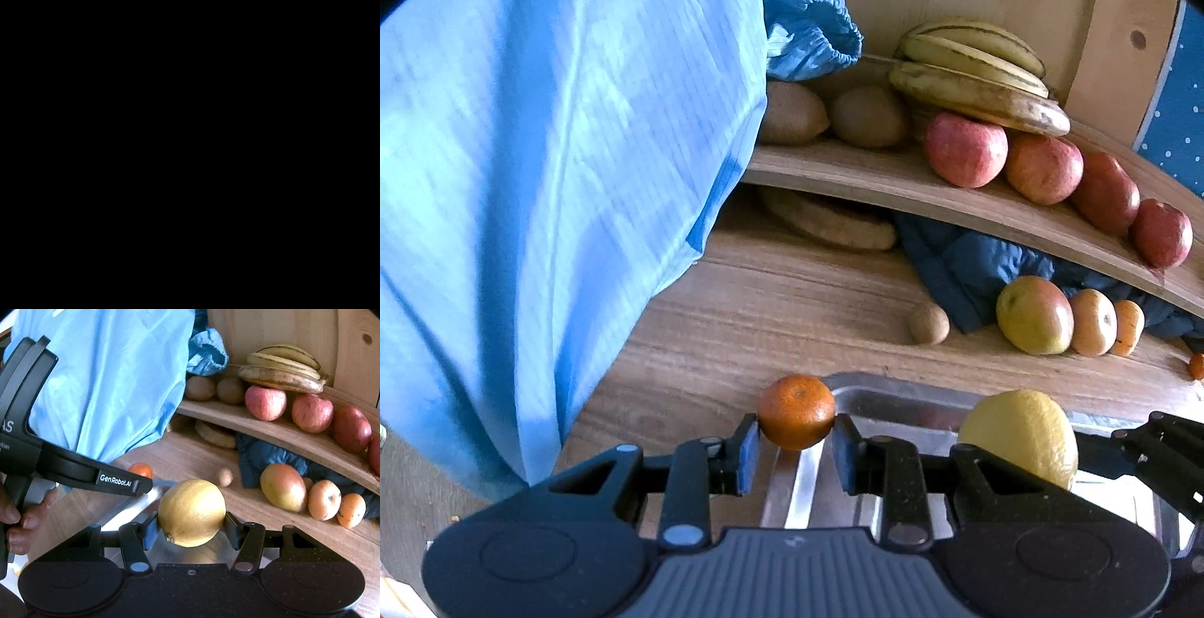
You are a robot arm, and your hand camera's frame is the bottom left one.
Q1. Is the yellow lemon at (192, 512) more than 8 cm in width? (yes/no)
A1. No.

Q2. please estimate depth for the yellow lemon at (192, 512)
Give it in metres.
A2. 0.109

